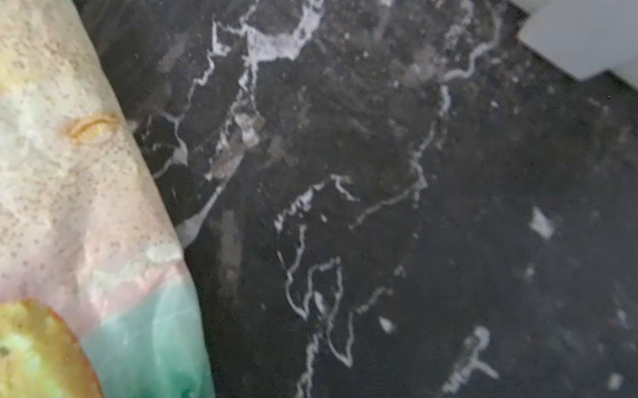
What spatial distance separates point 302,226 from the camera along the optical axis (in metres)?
0.114

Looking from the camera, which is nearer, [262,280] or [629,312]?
[262,280]

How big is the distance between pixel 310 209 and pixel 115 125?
0.049 meters

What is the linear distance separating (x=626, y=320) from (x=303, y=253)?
75mm

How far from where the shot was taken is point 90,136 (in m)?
0.091

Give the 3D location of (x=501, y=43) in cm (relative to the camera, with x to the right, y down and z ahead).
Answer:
(4.4, -3.8, 13.3)

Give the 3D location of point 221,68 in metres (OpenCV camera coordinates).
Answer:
(-0.024, -0.030, 0.113)

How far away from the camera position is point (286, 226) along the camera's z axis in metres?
0.112

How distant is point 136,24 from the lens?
108mm

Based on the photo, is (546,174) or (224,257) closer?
(224,257)

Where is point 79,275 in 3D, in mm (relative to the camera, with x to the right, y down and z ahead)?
(-49, 15, 88)

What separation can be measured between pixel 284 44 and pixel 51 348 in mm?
84

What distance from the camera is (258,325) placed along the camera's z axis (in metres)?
0.108

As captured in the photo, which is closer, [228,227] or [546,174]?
[228,227]

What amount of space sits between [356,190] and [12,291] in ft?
0.259

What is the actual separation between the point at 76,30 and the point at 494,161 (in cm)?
10.4

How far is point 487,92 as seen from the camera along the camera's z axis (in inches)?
5.13

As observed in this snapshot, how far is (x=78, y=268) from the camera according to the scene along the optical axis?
8.8 cm

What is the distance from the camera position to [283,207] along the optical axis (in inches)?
4.44

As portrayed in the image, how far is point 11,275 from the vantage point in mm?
81

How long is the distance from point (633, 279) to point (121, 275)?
0.387 feet
